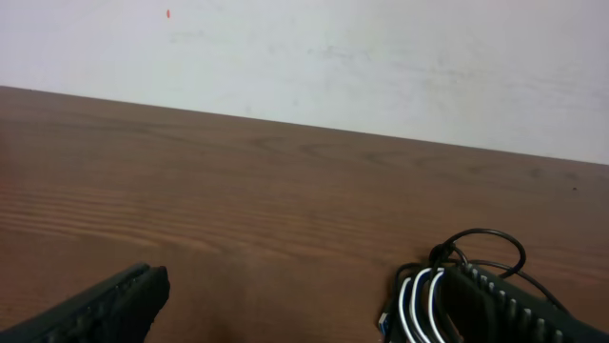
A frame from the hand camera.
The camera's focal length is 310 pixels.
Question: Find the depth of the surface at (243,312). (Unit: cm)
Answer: 26.0 centimeters.

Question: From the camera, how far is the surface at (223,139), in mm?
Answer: 517 millimeters.

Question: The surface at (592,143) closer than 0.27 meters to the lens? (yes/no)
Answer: No.

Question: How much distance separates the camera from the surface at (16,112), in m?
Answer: 0.496 meters.

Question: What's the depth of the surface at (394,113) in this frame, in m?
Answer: 0.602 meters.

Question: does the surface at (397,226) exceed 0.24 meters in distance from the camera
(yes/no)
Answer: Yes.

